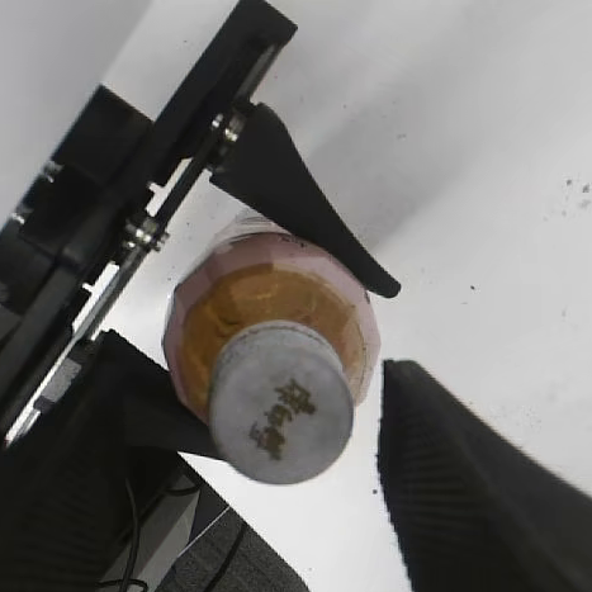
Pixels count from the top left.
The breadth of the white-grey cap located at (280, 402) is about 2.9 centimeters.
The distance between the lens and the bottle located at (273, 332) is 13.2 centimeters.
